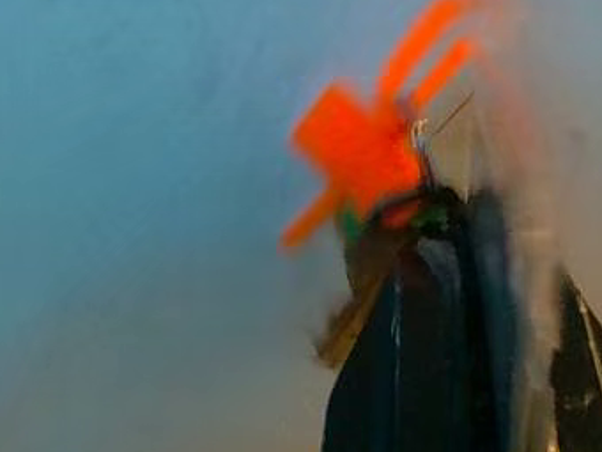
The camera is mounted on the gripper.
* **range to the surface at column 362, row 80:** 12.6 cm.
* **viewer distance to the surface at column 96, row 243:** 12.7 cm.
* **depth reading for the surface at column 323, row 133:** 12.9 cm.
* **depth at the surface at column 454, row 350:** 7.7 cm.
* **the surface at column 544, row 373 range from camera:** 7.3 cm.
